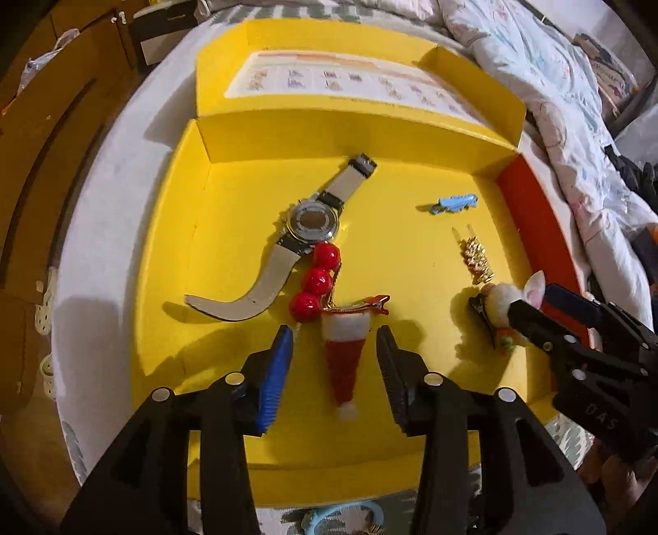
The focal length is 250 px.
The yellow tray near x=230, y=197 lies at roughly 19.0 cm from the camera.
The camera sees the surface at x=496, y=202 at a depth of 22.8 cm.
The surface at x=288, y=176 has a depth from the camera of 20.4 cm.
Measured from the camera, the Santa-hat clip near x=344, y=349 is 13.6 cm away.
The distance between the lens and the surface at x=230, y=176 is 19.8 cm.
